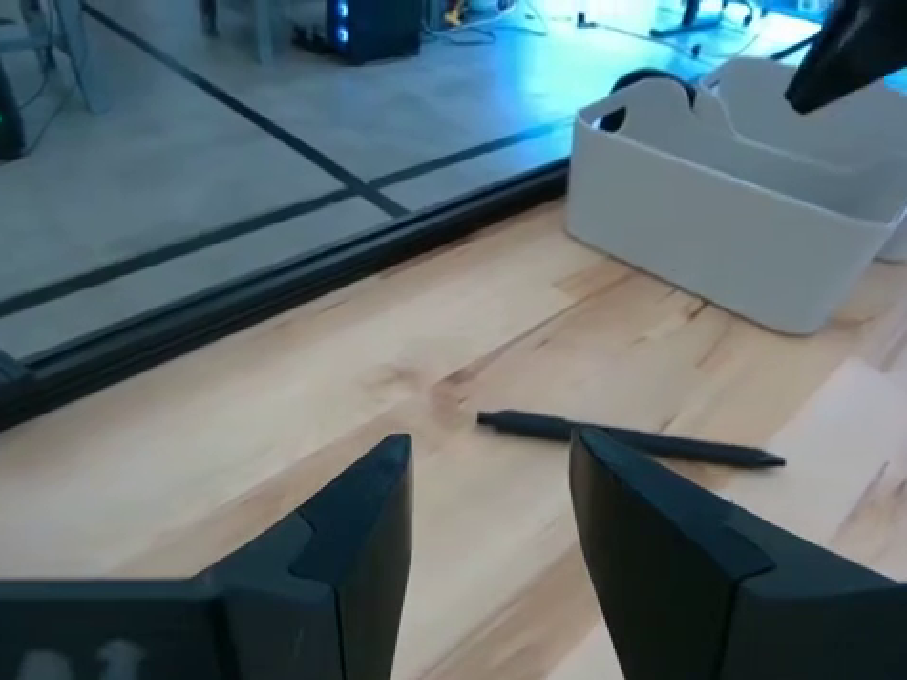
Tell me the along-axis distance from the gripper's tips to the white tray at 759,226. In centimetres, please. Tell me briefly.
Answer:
The white tray at 759,226: 24.8 centimetres.
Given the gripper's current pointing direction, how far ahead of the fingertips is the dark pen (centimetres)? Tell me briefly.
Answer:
Around 16.5 centimetres to go.
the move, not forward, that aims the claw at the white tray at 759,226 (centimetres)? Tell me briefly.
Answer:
The move is 17.0 centimetres right and 0.3 centimetres up.
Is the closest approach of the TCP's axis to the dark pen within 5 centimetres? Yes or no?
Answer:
No
